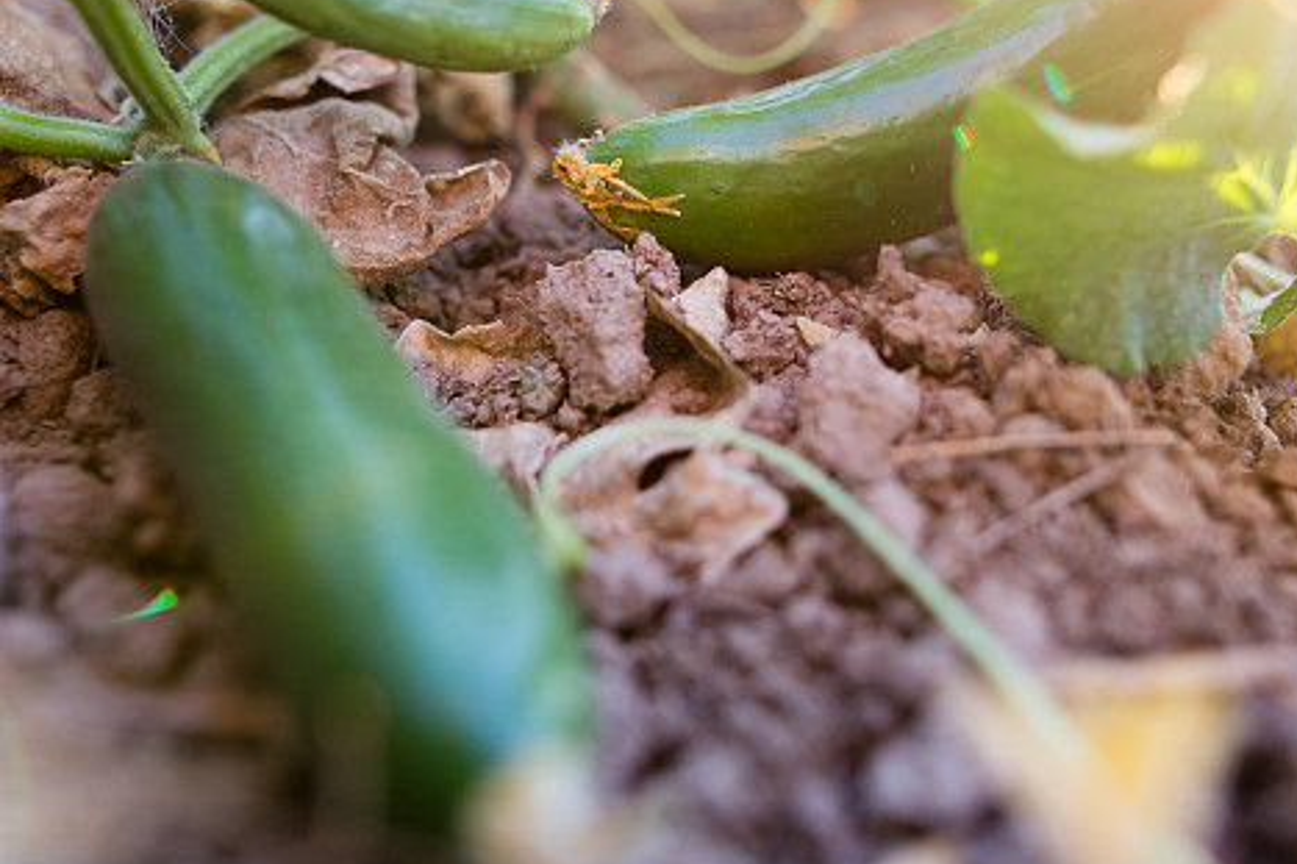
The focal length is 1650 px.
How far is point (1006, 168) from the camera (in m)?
0.257
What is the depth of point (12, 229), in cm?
28.4
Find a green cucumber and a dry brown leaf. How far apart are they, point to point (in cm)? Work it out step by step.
Green cucumber: at (917, 95), depth ≈ 30.9 cm
Dry brown leaf: at (359, 184), depth ≈ 30.7 cm
Offset across the image ≈ 10.5 cm
Depth offset = 30.9 - 30.7 = 0.2 cm
Total distance = √(offset across the image² + depth offset²) = √(10.5² + 0.2²) = 10.5 cm
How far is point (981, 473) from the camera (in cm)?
25.6
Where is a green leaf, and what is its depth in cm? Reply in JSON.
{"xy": [1162, 195], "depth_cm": 26.4}
